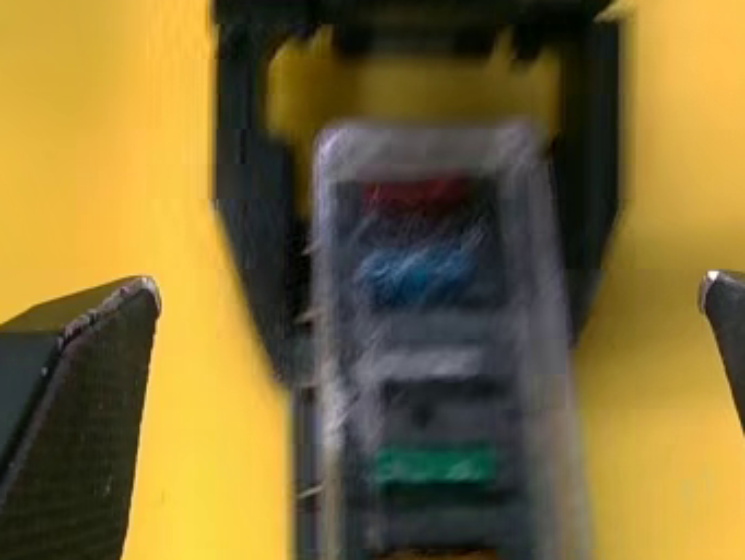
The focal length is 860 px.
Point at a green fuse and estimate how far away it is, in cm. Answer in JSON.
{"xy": [455, 464], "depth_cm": 14.1}
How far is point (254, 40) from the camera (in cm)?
17.0
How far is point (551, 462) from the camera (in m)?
0.141
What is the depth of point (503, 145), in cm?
15.2
